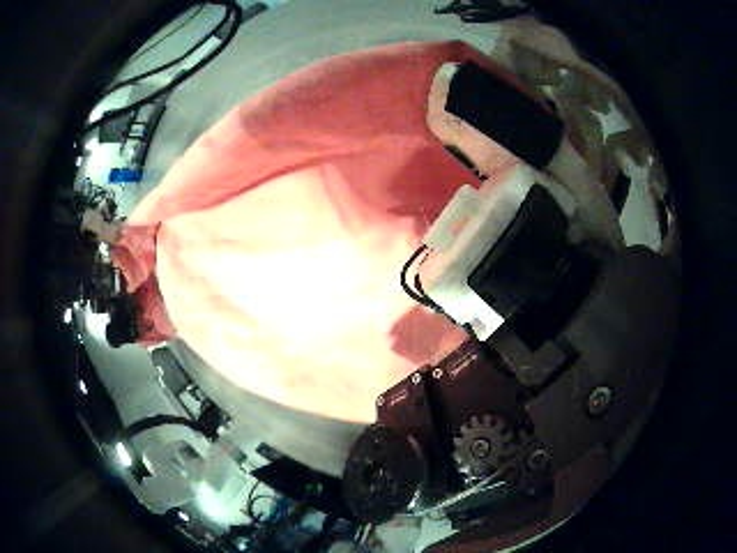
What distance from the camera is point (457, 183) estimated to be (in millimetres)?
83

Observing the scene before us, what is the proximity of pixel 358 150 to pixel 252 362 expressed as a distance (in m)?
0.22

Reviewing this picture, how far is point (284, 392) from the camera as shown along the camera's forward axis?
0.15m

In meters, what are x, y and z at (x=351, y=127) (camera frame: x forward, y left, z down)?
(0.093, 0.007, -0.095)

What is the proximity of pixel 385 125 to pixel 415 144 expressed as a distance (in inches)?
0.91

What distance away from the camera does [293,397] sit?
0.15 meters

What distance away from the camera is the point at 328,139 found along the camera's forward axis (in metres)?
0.10

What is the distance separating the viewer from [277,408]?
6.66 inches

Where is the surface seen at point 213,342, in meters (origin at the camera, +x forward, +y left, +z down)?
(0.171, 0.196, 0.092)

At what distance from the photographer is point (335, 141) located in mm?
97

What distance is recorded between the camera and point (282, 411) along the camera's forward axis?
0.549ft

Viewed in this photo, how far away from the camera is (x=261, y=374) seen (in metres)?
0.16

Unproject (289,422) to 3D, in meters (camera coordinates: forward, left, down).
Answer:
(0.171, 0.097, 0.200)

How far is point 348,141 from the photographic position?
0.311 ft
